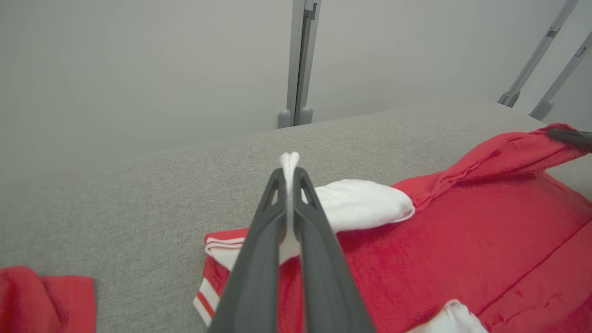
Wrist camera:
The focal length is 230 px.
What's the z-distance of the point at (253, 97) from the camera?

589 millimeters.

What's the z-distance of the point at (368, 255) from the camera?

191 millimeters.

What's the z-distance of the point at (474, 310) from the camera?

161 millimeters.

What's the z-distance of the point at (430, 58) from the camera?

729 millimeters.

